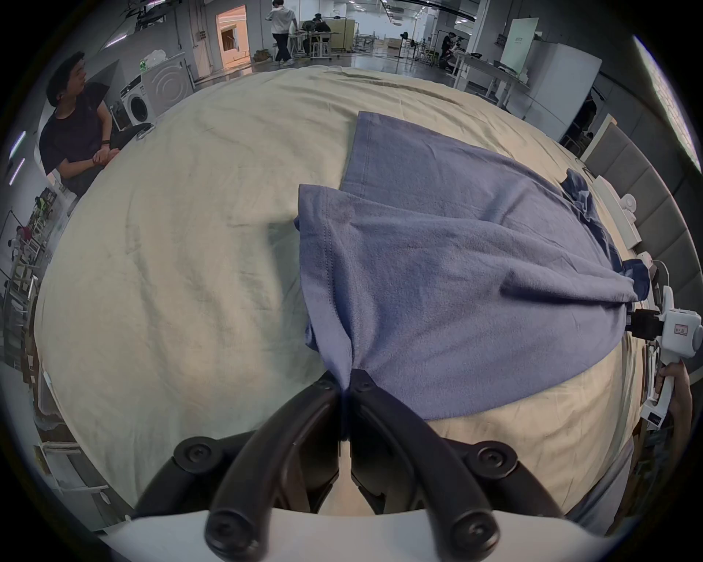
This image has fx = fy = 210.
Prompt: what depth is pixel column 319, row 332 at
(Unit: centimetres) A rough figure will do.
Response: 11 centimetres

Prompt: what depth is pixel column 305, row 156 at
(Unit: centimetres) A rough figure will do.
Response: 19 centimetres

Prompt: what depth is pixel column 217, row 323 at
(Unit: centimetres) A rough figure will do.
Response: 12 centimetres

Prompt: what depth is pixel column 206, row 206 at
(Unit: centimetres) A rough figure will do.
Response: 16 centimetres

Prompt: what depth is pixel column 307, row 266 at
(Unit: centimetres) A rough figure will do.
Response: 13 centimetres

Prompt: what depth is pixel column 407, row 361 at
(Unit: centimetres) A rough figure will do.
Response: 12 centimetres

